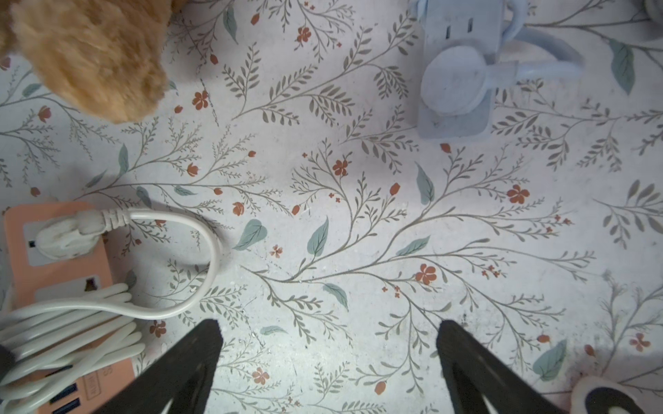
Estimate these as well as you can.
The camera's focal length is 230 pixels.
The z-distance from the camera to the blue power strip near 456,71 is 5 inches.
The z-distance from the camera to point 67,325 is 7 inches.
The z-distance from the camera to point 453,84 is 5 inches.
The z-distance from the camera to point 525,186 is 7 inches.
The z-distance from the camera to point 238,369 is 8 inches.
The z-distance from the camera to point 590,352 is 7 inches.
